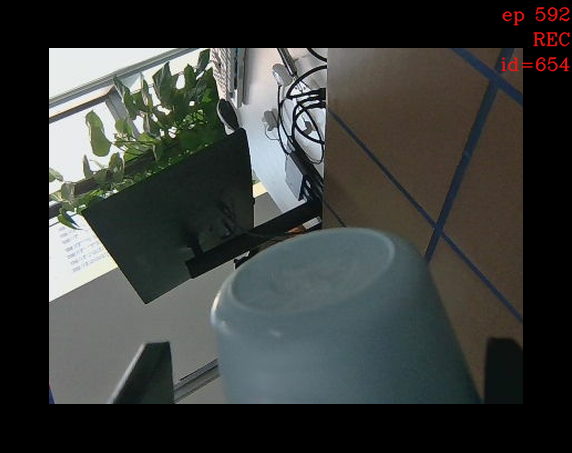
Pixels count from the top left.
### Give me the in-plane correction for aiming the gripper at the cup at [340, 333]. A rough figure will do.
0 in to the right and 1 in up

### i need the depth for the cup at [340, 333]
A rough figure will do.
~5 in

